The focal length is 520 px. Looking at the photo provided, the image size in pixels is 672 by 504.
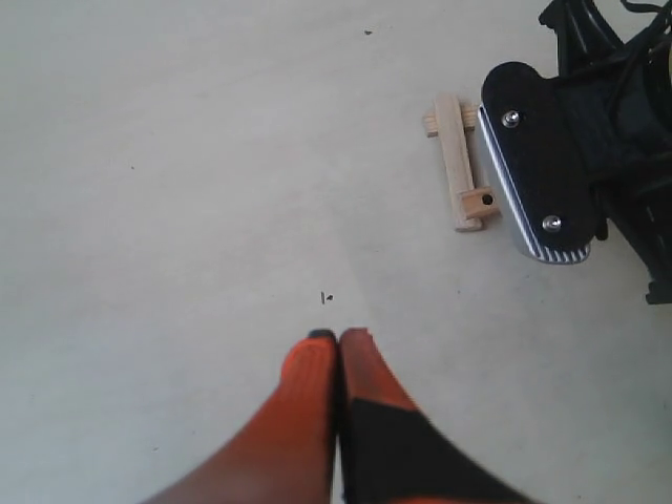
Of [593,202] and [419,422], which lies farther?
[593,202]

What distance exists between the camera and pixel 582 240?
203mm

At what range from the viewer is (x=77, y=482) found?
1.000 feet

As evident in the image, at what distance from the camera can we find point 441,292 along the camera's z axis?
34.9 cm

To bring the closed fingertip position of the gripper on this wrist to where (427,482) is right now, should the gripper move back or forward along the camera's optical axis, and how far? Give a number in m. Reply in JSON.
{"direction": "back", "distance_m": 0.057}

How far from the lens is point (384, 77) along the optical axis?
43.0 centimetres

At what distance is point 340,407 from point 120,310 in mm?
287

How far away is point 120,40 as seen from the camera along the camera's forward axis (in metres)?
0.45

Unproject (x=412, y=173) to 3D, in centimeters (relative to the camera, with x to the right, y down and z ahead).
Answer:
(5.9, -4.1, 38.9)

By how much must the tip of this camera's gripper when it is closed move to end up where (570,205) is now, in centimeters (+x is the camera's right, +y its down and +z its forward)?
(9.2, -4.1, 8.6)

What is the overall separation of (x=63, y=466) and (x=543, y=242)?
0.973ft

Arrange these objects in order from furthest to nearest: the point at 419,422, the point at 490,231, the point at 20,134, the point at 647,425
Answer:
the point at 20,134 > the point at 490,231 > the point at 647,425 > the point at 419,422

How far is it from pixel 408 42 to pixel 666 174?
11.48 inches

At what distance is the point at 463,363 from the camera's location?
329 millimetres

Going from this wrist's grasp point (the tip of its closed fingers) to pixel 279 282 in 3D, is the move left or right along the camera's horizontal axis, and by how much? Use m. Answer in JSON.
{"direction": "left", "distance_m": 0.039}

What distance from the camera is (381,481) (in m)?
0.06

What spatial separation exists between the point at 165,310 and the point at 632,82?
293mm

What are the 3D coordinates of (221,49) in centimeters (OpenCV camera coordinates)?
(-9.7, -15.4, 44.7)

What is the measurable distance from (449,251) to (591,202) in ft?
0.52

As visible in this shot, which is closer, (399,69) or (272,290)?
(272,290)

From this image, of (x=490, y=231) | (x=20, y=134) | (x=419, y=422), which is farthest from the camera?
(x=20, y=134)

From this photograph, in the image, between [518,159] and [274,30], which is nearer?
[518,159]

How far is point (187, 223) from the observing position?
376 millimetres

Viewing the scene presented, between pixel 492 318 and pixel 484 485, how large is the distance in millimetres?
292

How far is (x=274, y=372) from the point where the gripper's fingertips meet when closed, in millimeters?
221

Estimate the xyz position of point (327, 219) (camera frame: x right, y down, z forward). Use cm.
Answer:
(-0.5, -0.6, 37.4)

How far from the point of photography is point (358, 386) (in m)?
0.09
